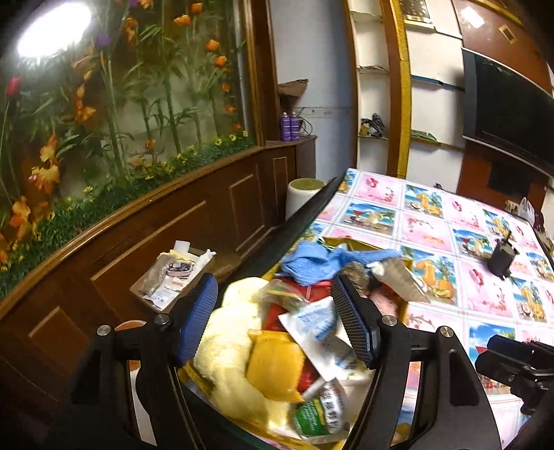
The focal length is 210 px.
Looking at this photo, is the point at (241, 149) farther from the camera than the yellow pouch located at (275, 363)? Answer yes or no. Yes
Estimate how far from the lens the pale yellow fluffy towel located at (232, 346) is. 17.9 cm
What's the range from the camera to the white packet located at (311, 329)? 19.4 cm
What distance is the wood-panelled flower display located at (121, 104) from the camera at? 57.6 cm
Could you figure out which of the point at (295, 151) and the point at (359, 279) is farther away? The point at (295, 151)
